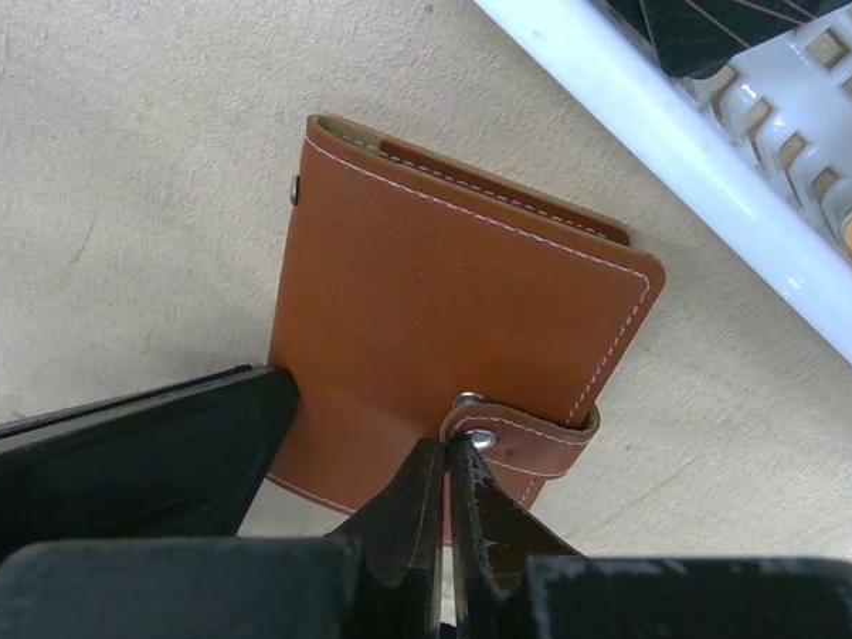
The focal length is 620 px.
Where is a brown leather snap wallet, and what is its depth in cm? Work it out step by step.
Pixel: (464, 286)
Endpoints: (280, 291), (594, 410)
Apparent size = √((594 − 280)² + (410 − 291)²) = 336 px
Real size ≈ 7.7 cm
Distance from the camera = focal length × real size / apparent size = 620 × 7.7 / 336 = 14.2 cm
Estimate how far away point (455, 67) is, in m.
0.122
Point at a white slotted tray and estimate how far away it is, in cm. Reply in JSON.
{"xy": [835, 81], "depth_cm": 10.8}
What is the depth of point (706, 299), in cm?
13.9
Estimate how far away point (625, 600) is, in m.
0.032
